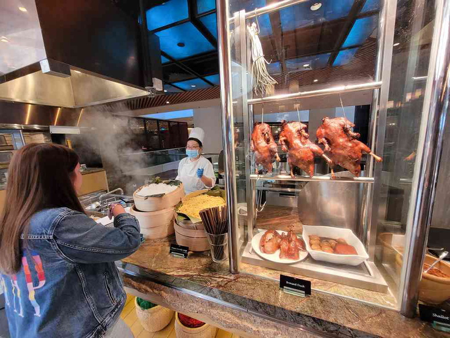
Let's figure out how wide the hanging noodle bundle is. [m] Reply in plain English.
The hanging noodle bundle measures 0.10 m across.

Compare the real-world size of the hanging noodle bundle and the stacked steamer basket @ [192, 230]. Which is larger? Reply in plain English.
If the hanging noodle bundle and the stacked steamer basket @ [192, 230] were placed side by side, the bigger would be the hanging noodle bundle.

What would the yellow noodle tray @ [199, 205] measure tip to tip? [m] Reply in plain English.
Measured along its longest side, the yellow noodle tray @ [199, 205] is about 0.31 m.

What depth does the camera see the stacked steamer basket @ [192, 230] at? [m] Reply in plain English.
The camera is separated from the stacked steamer basket @ [192, 230] by 1.17 m.

